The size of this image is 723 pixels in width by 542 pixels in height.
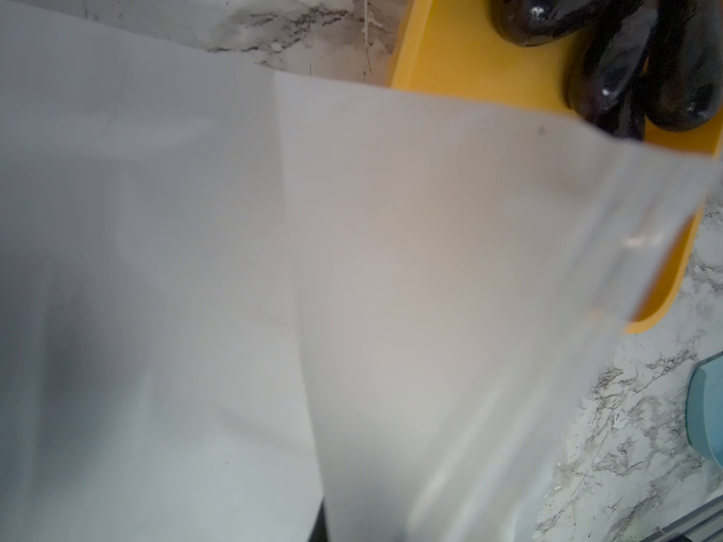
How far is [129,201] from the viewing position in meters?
0.156

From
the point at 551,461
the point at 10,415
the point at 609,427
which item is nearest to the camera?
the point at 10,415

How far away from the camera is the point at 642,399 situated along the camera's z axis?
354mm

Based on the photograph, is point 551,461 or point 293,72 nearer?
point 293,72

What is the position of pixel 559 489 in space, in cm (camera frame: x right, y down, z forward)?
(20.1, 20.9, 31.2)

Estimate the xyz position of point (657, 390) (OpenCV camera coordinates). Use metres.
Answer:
(0.347, 0.131, 0.365)

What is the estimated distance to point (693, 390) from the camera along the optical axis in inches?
15.25

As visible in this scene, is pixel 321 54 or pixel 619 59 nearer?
pixel 321 54

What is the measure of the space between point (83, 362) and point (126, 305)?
34mm

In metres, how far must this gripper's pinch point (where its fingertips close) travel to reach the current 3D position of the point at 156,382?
0.135

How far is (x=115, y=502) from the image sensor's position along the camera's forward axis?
0.536ft

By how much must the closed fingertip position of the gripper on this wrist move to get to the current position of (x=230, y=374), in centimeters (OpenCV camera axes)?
(-7.7, 0.7, 8.7)

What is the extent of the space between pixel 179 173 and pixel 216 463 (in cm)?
16.2

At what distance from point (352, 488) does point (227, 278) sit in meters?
0.157

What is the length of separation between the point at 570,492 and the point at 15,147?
19.64 inches

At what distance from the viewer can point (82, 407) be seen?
0.155 m

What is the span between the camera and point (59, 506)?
0.154m

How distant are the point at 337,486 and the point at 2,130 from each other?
204 millimetres

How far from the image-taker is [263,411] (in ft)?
0.624

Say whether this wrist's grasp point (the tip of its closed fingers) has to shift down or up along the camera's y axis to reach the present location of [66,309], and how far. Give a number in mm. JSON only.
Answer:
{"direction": "up", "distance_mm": 34}

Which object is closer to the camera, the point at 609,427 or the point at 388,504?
the point at 388,504

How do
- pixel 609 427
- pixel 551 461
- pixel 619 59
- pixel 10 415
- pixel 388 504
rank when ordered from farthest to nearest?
pixel 609 427
pixel 551 461
pixel 619 59
pixel 10 415
pixel 388 504

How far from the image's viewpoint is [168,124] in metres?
0.161

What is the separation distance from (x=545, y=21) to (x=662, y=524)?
0.562 metres

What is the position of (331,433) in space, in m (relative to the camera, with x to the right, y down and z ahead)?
(-0.021, 0.105, 0.206)

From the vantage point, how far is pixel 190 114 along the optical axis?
16.5 cm

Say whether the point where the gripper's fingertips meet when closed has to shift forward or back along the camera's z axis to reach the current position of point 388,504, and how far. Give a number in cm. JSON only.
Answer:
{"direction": "back", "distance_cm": 2.5}
